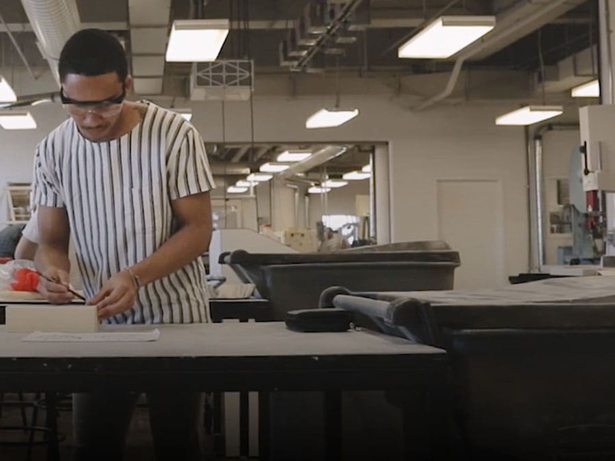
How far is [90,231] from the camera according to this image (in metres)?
1.63

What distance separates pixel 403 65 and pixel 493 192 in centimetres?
195

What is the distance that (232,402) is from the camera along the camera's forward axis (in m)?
3.20

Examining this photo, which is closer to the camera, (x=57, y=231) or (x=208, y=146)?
(x=57, y=231)

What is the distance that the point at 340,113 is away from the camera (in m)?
7.64

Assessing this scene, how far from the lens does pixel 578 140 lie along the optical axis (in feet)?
32.5

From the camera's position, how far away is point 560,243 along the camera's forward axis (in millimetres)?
9859

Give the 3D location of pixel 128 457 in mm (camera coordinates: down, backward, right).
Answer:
(790, -2753, -623)

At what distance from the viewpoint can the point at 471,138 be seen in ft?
32.4

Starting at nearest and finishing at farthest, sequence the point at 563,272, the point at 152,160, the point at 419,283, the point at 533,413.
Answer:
1. the point at 533,413
2. the point at 152,160
3. the point at 419,283
4. the point at 563,272

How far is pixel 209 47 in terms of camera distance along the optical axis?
17.5 ft

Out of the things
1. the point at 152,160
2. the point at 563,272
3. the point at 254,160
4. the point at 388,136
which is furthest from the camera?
the point at 254,160

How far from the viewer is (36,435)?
401 centimetres

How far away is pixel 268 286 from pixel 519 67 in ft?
25.6

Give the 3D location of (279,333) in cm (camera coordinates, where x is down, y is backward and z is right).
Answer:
(17, -132, -5)

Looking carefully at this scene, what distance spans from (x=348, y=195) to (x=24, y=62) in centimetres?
1022

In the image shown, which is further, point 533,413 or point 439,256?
point 439,256

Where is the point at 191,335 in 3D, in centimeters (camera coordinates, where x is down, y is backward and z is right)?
(17, -128, -19)

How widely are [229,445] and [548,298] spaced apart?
2381 mm

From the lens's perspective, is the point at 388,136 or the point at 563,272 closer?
the point at 563,272

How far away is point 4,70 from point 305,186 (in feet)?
27.2

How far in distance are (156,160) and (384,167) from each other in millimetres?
8391

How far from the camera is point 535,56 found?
369 inches
